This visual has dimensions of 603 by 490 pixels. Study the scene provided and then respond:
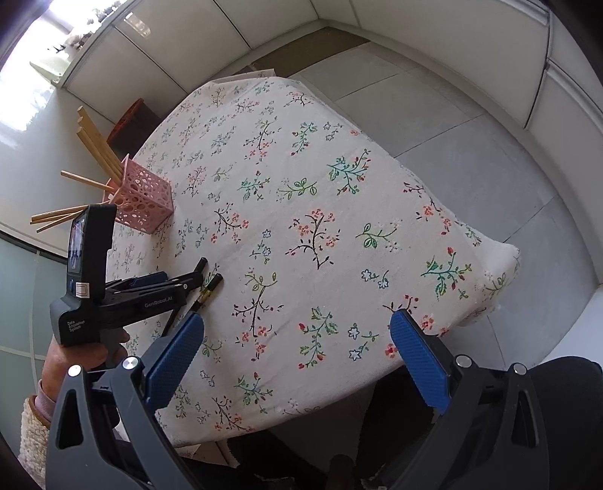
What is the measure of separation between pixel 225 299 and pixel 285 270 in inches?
2.87

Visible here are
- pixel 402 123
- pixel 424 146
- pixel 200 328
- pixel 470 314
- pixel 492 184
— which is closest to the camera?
pixel 200 328

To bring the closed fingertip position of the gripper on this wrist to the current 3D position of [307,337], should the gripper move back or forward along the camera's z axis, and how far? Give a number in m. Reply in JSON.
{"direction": "forward", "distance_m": 0.056}

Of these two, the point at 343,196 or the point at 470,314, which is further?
the point at 343,196

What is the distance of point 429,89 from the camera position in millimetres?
486

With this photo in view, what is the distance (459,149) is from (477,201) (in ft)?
0.467

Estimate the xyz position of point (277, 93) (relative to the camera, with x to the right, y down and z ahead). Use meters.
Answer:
(-0.032, -0.244, 0.304)

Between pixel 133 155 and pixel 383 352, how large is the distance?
1212mm

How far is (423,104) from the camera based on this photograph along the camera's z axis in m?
0.483

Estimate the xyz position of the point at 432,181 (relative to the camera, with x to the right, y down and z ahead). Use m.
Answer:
(0.293, -0.148, 0.430)

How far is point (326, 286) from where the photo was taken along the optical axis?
0.192 m

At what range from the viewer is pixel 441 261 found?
15.9 centimetres

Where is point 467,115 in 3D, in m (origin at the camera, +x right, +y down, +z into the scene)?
(0.461, -0.362, 0.421)

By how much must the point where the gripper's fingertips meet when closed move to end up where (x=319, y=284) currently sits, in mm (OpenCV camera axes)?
(17, -6, 66)

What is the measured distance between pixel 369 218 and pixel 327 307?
0.273ft

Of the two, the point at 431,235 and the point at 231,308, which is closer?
the point at 431,235

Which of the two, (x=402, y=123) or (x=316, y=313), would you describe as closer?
(x=316, y=313)

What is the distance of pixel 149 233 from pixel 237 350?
0.831ft

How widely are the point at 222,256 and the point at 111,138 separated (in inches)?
38.41

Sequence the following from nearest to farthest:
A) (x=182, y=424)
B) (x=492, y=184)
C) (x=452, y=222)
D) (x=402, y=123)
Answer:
1. (x=452, y=222)
2. (x=182, y=424)
3. (x=492, y=184)
4. (x=402, y=123)

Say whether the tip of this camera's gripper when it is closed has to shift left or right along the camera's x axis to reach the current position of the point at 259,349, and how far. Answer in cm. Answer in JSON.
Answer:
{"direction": "left", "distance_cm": 3.6}

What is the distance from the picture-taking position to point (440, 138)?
17.37 inches

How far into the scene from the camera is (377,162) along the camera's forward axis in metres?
0.203

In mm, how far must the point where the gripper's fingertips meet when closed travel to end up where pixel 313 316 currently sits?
64

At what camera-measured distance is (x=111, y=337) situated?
0.133 metres

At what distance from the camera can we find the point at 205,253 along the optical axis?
259 mm

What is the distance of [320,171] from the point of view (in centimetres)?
22.7
